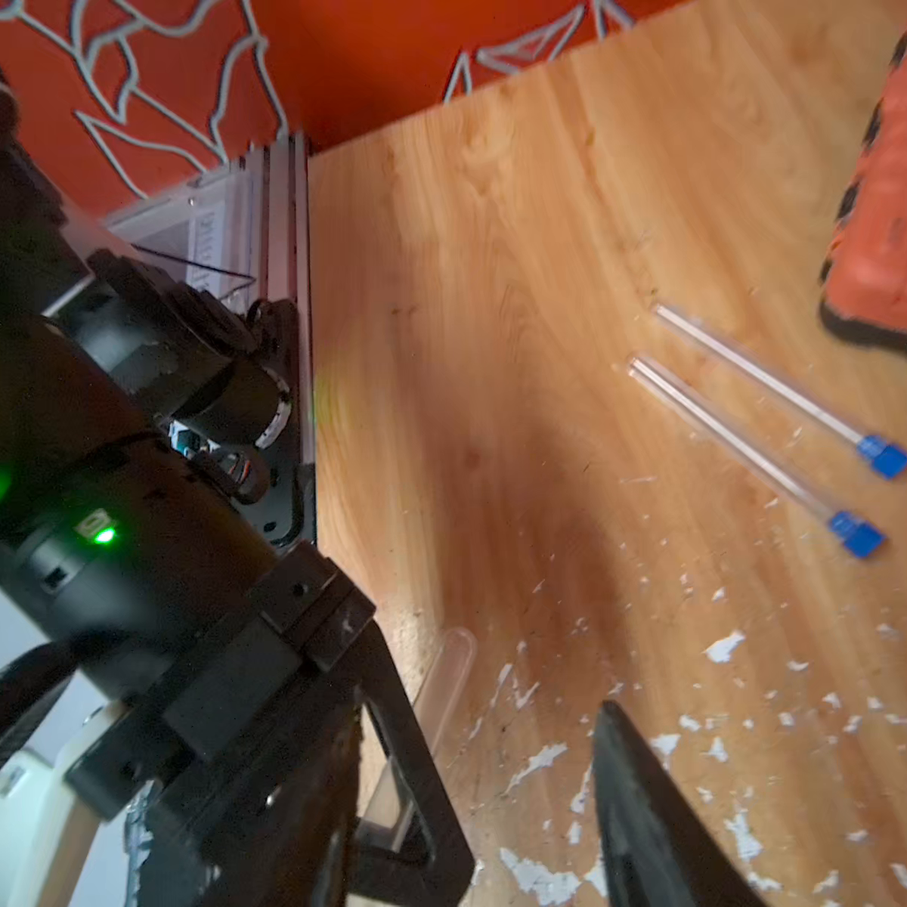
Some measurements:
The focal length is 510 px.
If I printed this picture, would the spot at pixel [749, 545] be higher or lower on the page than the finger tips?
higher
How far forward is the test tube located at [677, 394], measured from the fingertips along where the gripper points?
about 235 millimetres
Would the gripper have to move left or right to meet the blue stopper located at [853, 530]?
right
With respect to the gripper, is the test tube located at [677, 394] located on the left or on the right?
right
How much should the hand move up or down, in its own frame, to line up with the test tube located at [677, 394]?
29 millimetres down
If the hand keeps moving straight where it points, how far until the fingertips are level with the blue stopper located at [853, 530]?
about 148 millimetres
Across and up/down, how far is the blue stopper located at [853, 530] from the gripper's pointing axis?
186 millimetres to the right and 63 millimetres down
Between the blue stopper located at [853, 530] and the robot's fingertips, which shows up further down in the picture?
the robot's fingertips
